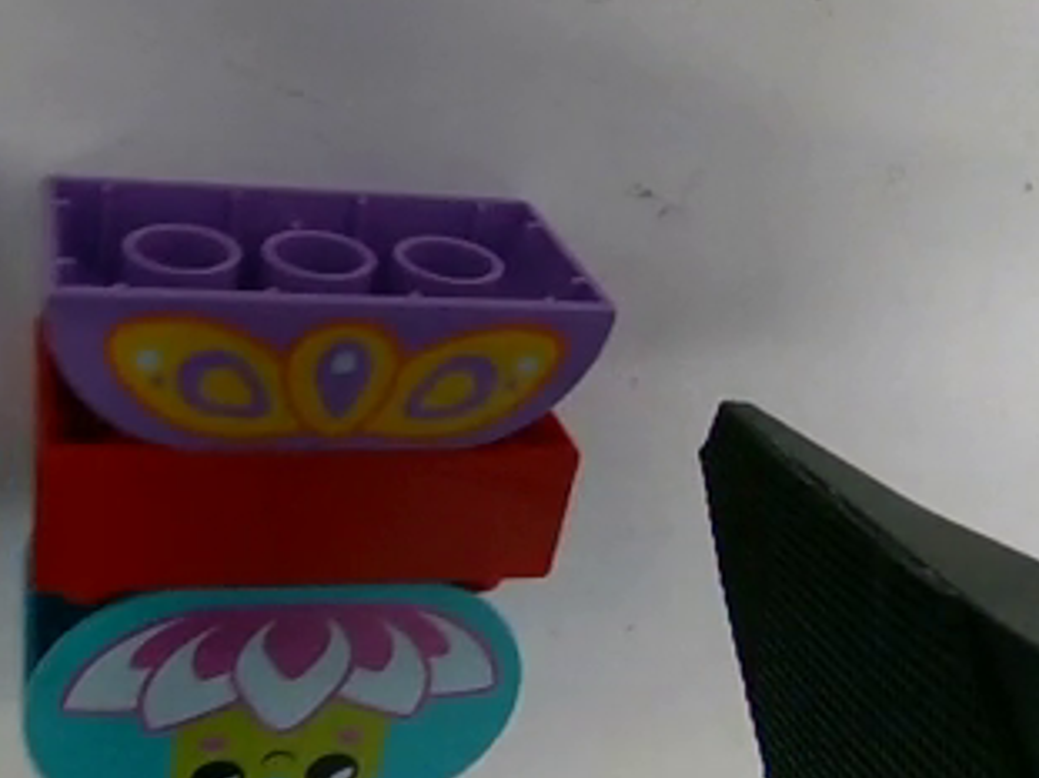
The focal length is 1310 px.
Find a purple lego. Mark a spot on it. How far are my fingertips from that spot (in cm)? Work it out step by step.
Where the fingertips would meet: at (327, 421), depth: about 14.9 cm
Purple lego: at (225, 315), depth: about 12.9 cm
Ahead = object depth - fingertip depth = 12.9 - 14.9 = -2.0 cm
Right of the fingertips: about -0.9 cm
Down from the fingertips: about -1.3 cm
Straight-line distance = sqrt(ahead^2 + right^2 + down^2) = sqrt((-2.0)^2 + (-0.9)^2 + (-1.3)^2) = 2.5 cm
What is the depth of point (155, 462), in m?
0.137
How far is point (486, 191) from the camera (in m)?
0.174
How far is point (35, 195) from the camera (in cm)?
15.9
